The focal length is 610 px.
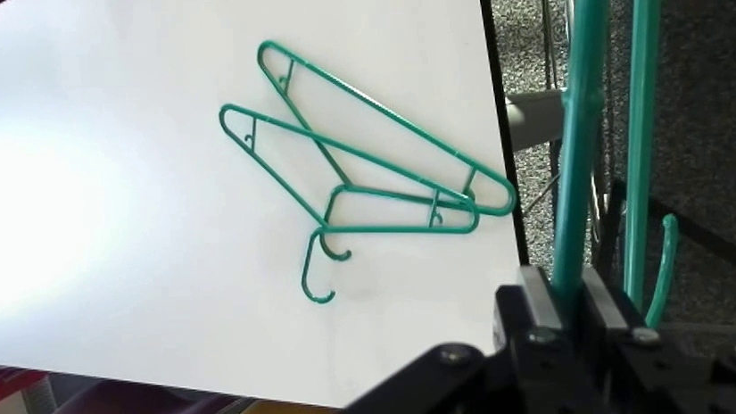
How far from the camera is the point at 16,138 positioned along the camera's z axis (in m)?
1.290

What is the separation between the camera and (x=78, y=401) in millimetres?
1498

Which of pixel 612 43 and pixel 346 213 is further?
pixel 612 43

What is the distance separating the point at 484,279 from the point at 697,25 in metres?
0.817

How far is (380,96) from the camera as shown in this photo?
0.754 meters

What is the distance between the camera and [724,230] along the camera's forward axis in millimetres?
1211

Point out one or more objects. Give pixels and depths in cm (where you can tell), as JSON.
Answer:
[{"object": "white table", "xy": [98, 209], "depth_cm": 117.7}, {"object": "thin green hanger", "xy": [581, 111]}]

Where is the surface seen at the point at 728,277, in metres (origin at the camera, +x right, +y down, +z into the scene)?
(0.775, 0.150, 1.230)

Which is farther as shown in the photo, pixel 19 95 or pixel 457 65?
pixel 19 95

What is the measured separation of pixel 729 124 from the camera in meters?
1.168

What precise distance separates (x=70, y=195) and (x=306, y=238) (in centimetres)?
58.3

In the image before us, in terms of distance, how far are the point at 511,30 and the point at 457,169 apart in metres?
0.815

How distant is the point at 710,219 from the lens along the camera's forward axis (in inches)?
48.20

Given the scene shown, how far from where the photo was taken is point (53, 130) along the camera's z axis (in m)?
1.208

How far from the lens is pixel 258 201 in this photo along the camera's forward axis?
920mm

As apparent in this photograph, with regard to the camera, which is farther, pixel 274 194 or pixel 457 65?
pixel 274 194

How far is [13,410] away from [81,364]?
2.355 m

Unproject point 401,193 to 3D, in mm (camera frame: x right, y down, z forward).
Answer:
(43, -17, 764)
